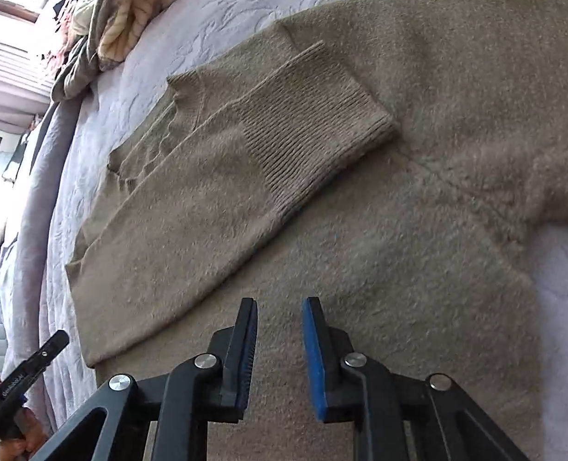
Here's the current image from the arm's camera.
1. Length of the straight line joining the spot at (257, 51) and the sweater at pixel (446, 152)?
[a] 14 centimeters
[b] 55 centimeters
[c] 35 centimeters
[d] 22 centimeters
a
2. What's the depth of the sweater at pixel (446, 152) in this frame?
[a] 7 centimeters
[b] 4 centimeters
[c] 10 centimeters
c
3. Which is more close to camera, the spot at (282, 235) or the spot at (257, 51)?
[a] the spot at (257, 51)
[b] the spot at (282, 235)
b
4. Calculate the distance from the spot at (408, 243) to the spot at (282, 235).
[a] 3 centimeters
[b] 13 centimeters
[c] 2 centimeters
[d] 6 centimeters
d
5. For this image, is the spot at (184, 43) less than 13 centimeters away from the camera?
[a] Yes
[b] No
b
